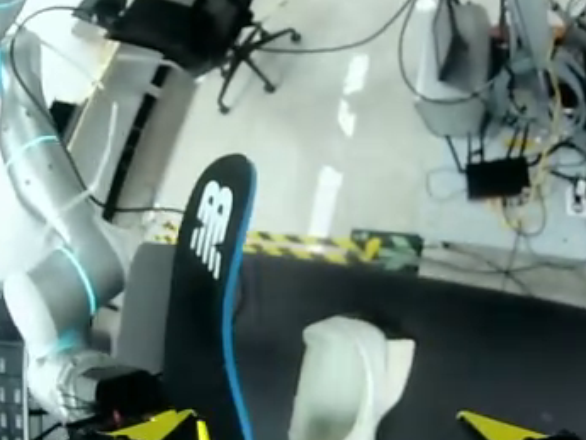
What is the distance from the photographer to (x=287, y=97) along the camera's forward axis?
6.133ft

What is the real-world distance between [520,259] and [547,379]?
2.491 ft

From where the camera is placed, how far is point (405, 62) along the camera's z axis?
1.460 meters

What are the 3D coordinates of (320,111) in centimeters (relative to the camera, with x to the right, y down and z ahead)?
(12.1, -52.9, 168.3)

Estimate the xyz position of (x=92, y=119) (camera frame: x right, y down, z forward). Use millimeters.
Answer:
(-1751, -938, 2721)

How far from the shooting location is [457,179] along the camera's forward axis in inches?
40.74

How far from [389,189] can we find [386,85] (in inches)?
20.39

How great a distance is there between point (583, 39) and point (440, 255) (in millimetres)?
849

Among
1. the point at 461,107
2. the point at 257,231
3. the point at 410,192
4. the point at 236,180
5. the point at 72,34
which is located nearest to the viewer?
the point at 236,180

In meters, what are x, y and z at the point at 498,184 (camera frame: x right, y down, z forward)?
(0.595, -0.126, 0.932)

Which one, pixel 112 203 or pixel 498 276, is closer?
pixel 498 276

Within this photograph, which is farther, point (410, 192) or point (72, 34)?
point (72, 34)

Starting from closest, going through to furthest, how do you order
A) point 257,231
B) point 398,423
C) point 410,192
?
point 398,423
point 410,192
point 257,231

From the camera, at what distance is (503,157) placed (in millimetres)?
945

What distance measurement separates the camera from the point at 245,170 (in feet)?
0.699

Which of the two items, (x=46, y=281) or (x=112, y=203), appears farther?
(x=112, y=203)

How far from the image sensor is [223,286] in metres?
0.199

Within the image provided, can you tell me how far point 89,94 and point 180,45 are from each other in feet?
3.449

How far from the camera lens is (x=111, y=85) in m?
2.804

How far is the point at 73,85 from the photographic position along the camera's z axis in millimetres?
2437

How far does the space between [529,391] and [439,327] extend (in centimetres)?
12.1

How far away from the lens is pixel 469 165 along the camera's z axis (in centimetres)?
100.8

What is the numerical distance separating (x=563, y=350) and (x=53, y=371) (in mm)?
537
